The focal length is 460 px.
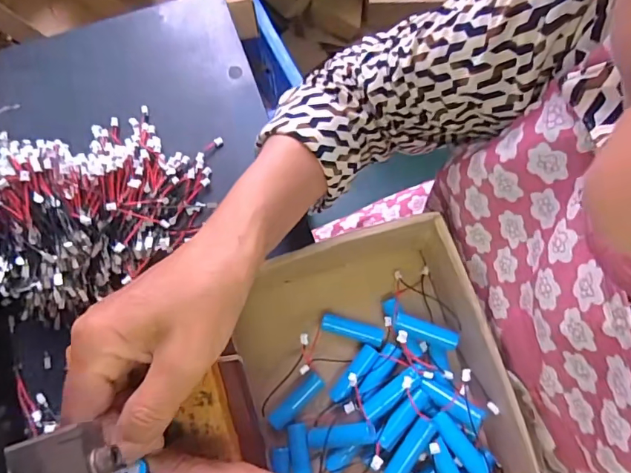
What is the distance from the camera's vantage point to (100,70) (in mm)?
426

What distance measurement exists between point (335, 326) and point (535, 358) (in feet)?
0.467

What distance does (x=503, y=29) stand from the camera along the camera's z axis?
24.2 cm

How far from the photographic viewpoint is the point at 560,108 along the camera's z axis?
23.3 centimetres

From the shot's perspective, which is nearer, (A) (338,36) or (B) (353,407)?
(B) (353,407)

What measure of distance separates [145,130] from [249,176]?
185mm

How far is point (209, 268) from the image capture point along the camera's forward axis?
215 millimetres

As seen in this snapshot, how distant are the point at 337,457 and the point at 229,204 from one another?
19.9 centimetres

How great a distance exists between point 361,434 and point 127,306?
0.643 ft

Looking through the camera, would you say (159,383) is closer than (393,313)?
Yes

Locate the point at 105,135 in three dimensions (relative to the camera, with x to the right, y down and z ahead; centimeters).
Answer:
(-18.5, -8.9, 40.3)

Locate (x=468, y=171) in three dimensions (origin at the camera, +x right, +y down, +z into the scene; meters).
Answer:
(0.101, -0.043, 0.301)

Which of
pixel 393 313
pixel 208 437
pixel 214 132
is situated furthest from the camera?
pixel 214 132

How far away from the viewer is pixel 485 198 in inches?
11.67

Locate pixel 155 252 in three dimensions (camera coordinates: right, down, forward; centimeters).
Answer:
(-13.3, 1.3, 38.0)

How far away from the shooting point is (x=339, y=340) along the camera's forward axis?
36.2 cm

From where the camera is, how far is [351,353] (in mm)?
357

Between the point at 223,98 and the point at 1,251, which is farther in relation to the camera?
the point at 223,98

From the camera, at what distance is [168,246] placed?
0.380 m

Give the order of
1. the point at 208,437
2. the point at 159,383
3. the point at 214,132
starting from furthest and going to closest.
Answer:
1. the point at 214,132
2. the point at 208,437
3. the point at 159,383

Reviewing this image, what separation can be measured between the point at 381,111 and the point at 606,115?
15.2cm

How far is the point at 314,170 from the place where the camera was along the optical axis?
28.7 cm

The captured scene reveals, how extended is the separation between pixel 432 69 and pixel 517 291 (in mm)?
151
